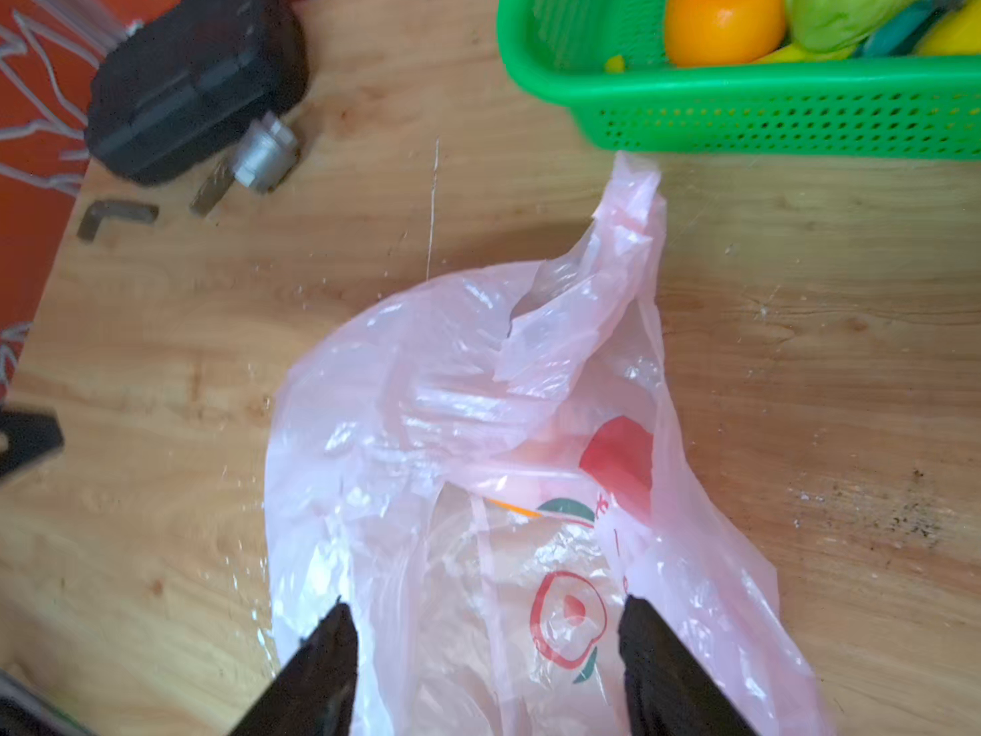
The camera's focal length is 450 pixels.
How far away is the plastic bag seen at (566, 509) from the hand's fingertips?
~148 mm
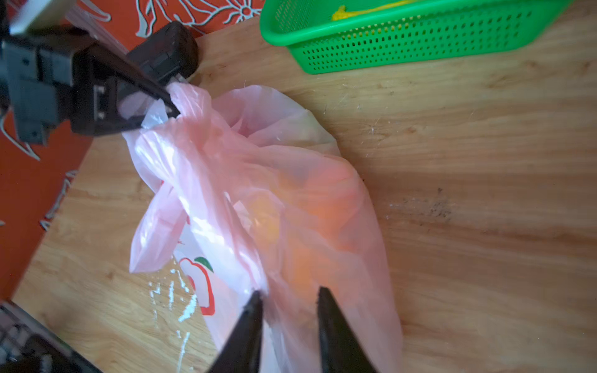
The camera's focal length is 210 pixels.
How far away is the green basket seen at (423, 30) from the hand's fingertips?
~299 mm
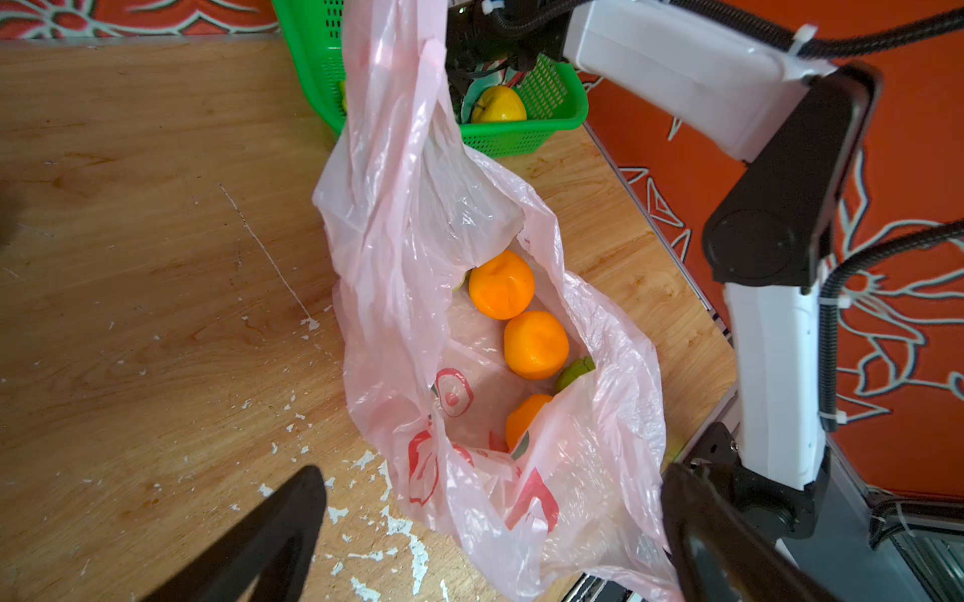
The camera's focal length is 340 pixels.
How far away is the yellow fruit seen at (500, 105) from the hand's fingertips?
~442 mm
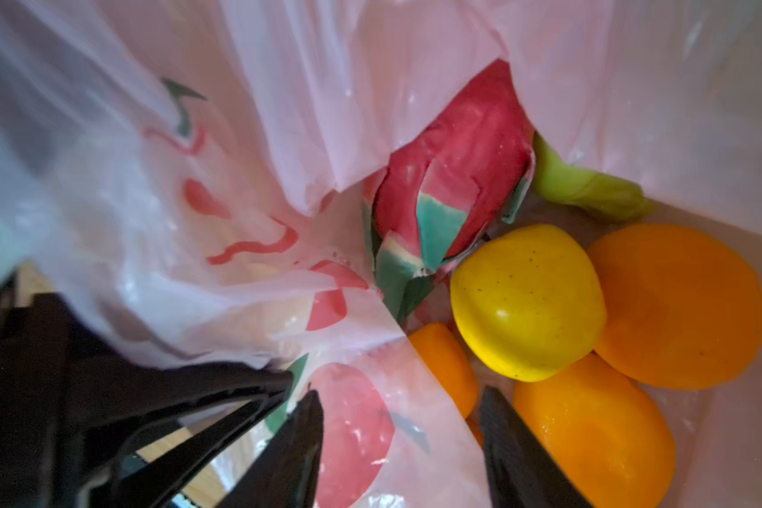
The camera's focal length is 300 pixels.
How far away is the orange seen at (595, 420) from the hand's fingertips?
~111 mm
